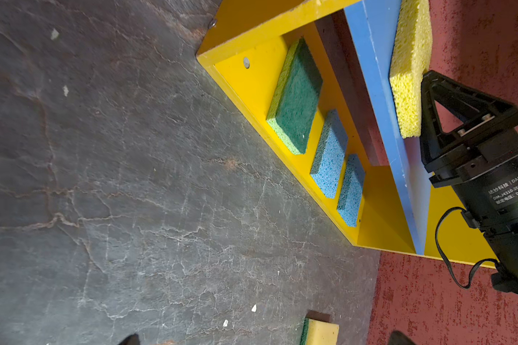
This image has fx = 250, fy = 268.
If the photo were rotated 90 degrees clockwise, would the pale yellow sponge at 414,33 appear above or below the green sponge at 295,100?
Below
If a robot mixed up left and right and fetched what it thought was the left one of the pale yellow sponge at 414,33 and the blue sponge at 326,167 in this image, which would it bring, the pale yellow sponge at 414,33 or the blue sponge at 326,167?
The pale yellow sponge
